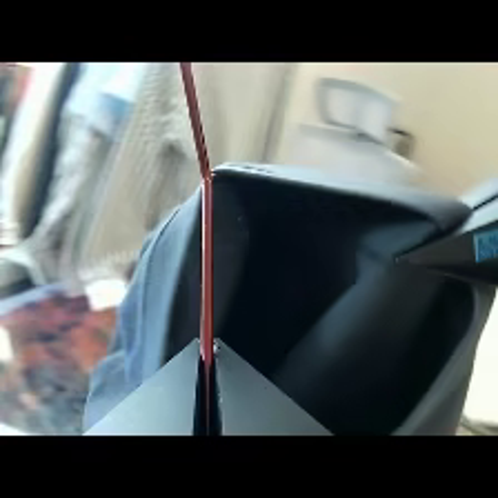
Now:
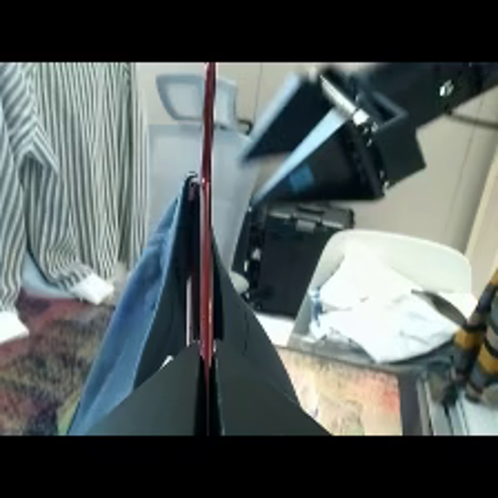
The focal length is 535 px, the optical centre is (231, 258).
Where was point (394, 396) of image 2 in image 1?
out of view
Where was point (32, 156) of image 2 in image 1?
[169, 141]
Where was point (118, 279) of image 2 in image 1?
hidden
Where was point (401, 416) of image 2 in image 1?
out of view
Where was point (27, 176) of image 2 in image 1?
[161, 159]
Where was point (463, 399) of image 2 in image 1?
out of view
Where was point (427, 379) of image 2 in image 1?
out of view
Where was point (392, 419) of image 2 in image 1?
out of view
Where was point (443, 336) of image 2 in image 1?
out of view
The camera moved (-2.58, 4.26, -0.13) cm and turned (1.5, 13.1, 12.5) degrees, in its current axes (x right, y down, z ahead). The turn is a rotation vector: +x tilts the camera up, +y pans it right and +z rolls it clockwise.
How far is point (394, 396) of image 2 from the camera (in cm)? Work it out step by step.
Same point in image 1: out of view, so can't triangulate
Depth ≈ 90.1 cm
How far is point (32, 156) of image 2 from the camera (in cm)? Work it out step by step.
Same point in image 1: (169, 141)
Lens distortion: small
Without the rotation = (169, 141) rotated by (-1.5, -13.1, -12.5) degrees = (17, 180)
Shift in y = 180 - 156 = 24 px
Pixels from centre = 180 - 258 = -78 px
Depth = (focal length * move down - pixels from centre * move ahead) / shift = (535 * 4.26 - (-78) * (-0.13)) / 24 = (2279.1 - 10.14) / 24 = 2268.96 / 24 = 94.5 cm
